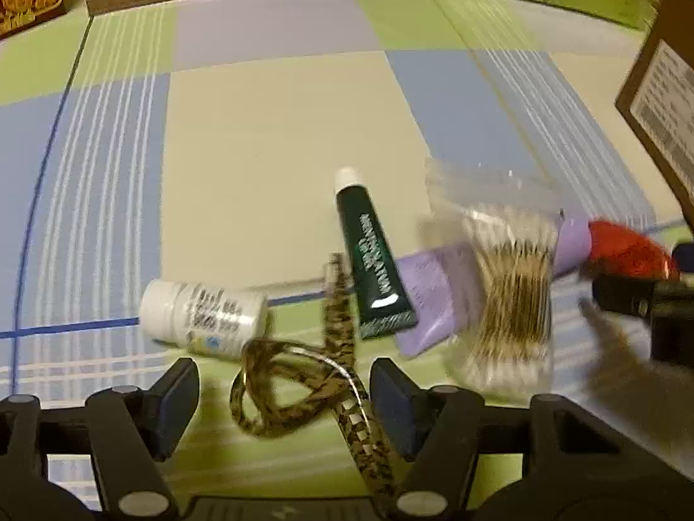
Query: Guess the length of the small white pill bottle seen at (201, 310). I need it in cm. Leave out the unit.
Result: 5.0
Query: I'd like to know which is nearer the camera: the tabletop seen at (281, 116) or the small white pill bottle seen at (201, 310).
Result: small white pill bottle
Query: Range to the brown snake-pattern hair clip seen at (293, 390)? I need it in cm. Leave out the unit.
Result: 17.5
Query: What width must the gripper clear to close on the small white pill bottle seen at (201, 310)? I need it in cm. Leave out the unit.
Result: 2.7
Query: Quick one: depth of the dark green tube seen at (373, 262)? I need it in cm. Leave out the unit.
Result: 19.1
